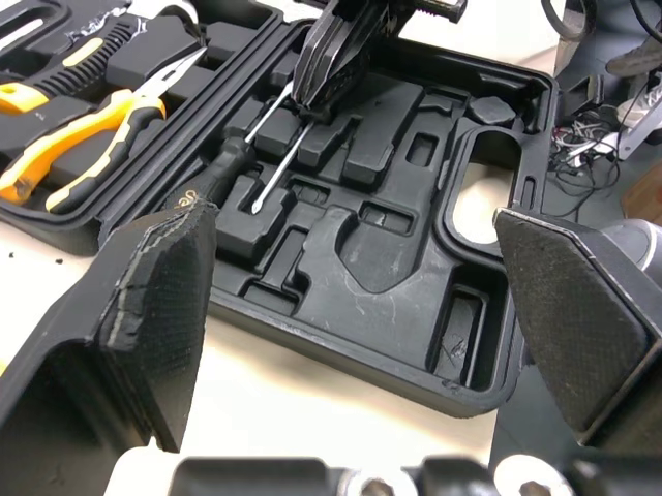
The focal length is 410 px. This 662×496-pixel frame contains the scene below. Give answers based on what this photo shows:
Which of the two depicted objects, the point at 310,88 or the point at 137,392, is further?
the point at 310,88

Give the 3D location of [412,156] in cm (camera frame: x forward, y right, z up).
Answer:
(25.0, 4.9, 5.6)

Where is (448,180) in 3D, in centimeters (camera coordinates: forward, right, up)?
(21.6, 6.2, 3.6)

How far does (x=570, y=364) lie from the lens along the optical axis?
0.239 feet

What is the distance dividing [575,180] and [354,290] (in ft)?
4.198

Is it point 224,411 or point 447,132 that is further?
point 447,132

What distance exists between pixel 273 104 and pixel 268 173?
0.055 metres

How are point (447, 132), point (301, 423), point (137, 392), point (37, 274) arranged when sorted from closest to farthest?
point (137, 392), point (301, 423), point (37, 274), point (447, 132)

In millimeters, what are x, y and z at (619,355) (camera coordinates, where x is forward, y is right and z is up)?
(61, 44, -16)

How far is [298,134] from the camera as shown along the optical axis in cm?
24.8

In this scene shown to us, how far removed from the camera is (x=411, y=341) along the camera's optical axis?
0.170 metres

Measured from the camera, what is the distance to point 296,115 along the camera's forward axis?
0.253m

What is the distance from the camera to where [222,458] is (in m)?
0.050

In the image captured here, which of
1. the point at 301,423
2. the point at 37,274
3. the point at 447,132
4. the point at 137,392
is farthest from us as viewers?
the point at 447,132

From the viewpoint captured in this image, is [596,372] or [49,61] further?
[49,61]

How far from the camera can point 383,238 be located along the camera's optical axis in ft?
0.704

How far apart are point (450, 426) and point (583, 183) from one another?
4.214 feet

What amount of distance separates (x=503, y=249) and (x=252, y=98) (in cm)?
20.8

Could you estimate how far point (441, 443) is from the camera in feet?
0.535

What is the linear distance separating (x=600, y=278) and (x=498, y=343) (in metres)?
0.110

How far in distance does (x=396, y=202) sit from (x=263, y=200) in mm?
74

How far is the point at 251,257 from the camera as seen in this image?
19.7 cm

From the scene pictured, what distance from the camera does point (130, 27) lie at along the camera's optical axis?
0.938ft
